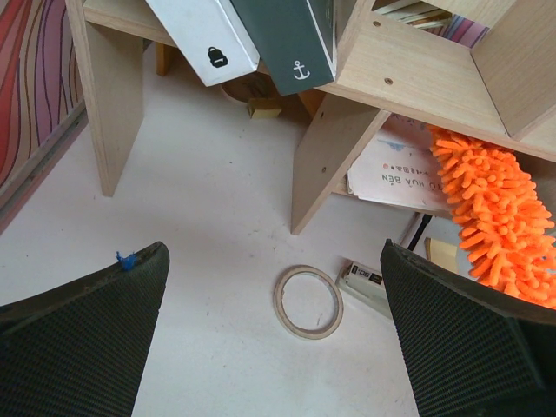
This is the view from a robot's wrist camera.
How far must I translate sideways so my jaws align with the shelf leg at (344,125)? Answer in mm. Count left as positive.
-76

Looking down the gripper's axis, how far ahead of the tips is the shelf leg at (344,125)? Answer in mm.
230

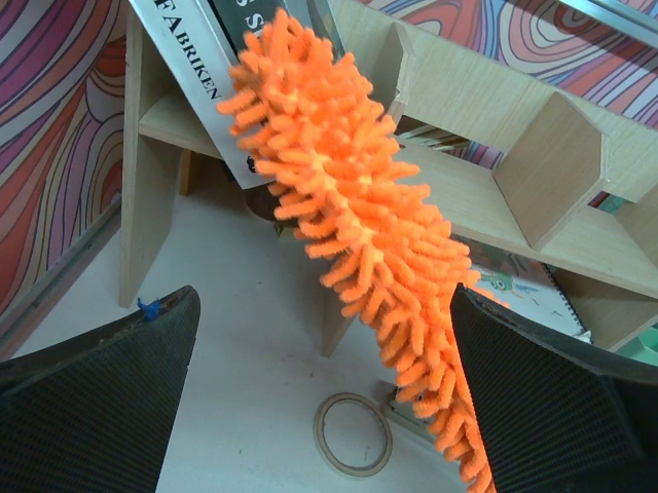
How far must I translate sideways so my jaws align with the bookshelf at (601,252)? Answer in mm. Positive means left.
-300

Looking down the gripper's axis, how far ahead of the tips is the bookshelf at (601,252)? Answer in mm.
192

